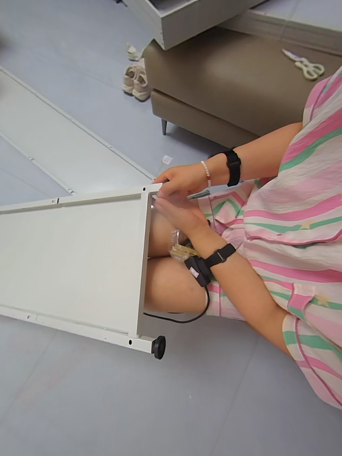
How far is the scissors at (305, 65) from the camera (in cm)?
61.0
